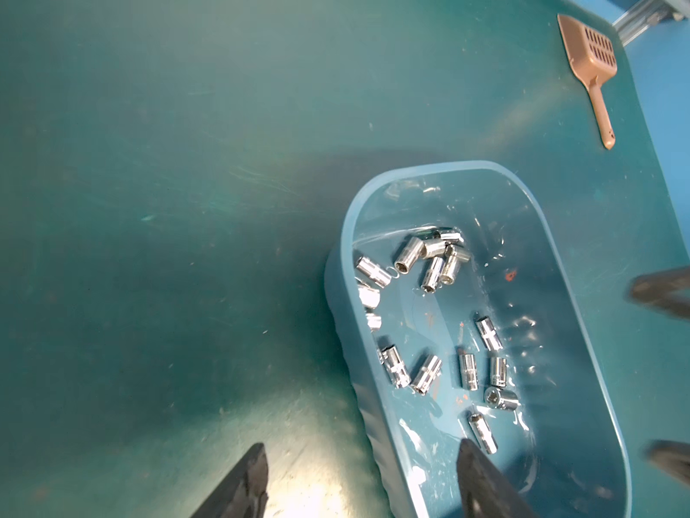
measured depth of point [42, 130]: 15.3 cm
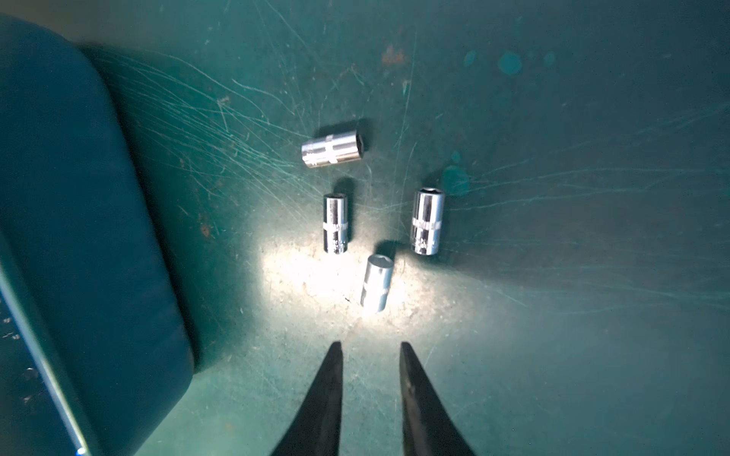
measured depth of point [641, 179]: 9.7 cm
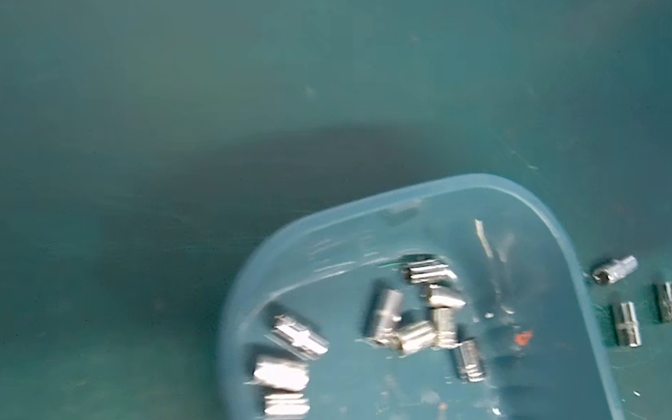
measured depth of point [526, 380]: 23.4 cm
